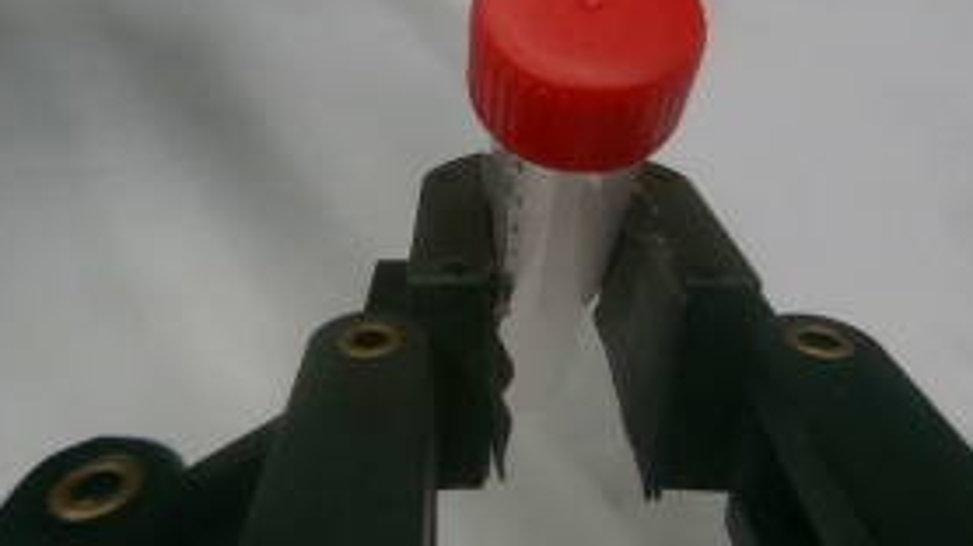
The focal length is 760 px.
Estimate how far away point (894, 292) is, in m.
0.239
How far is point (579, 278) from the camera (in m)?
0.090
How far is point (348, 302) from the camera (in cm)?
23.4
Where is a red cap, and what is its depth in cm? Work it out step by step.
Location: (586, 12)
Opposite edges: (470, 50), (701, 50)
Apparent size = 701 − 470 = 231 px
True size ≈ 1.9 cm
Depth = focal length × true size ÷ apparent size = 760 × 1.9 ÷ 231 = 6.3 cm
